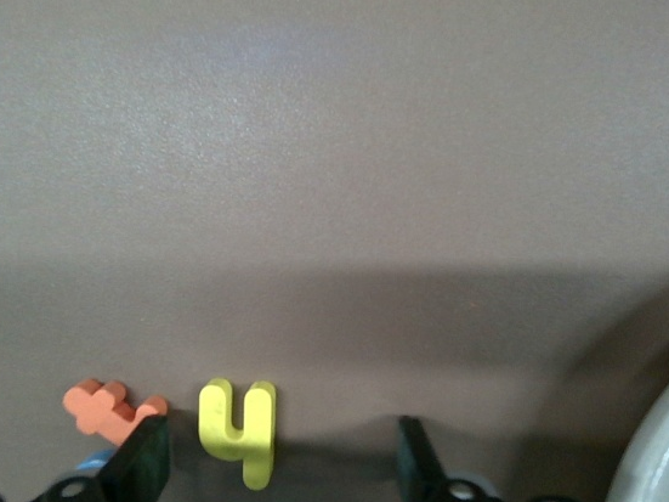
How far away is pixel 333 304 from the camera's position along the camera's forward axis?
0.487 feet

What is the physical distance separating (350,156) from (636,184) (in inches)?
3.38

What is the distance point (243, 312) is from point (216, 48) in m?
0.08

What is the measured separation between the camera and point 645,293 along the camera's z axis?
0.14 m

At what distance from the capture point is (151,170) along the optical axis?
0.486ft

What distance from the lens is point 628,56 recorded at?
0.14 meters

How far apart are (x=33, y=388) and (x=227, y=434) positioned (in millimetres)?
70

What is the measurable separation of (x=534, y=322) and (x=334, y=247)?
6.6 centimetres

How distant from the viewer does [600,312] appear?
0.14 meters

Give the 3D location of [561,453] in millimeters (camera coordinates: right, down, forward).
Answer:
(71, 64, 147)

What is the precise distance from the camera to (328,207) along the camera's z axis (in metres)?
0.15

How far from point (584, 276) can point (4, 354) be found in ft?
0.62

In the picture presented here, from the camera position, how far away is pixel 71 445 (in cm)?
15.5

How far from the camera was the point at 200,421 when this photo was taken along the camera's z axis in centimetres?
14.6

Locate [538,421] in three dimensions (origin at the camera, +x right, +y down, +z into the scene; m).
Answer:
(0.064, 0.053, 0.147)

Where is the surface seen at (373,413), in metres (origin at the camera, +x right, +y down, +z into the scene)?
(0.012, 0.052, 0.150)

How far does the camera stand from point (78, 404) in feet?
0.47

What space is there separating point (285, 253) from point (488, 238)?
0.06 m
